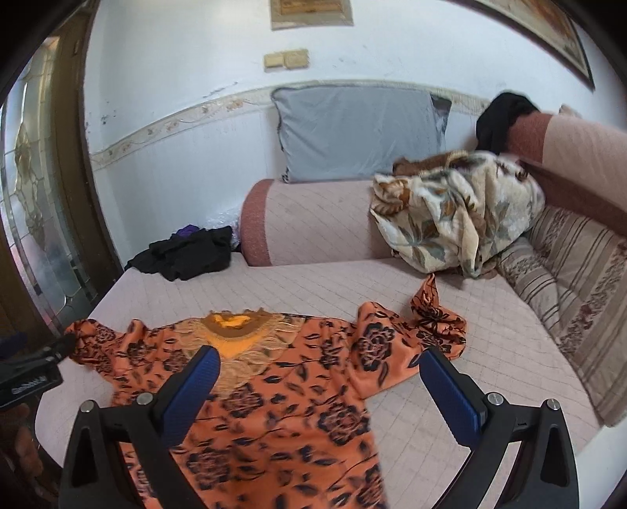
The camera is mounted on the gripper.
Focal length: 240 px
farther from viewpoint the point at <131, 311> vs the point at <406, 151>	The point at <406, 151>
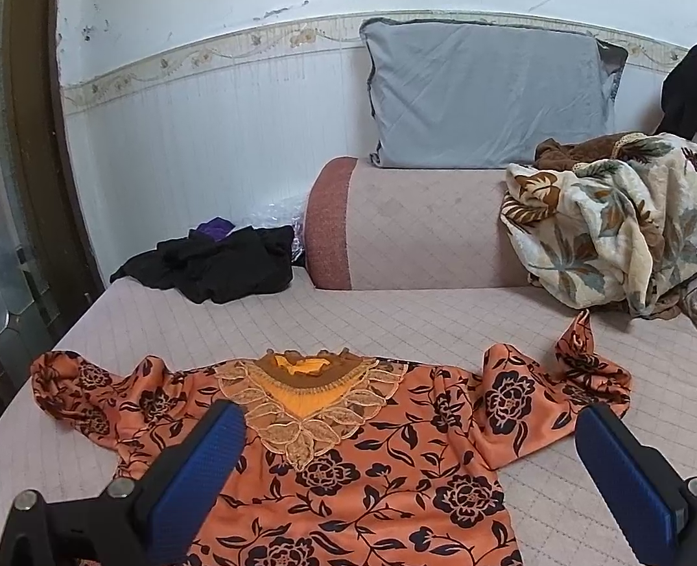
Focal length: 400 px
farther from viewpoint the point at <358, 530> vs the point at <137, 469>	The point at <137, 469>
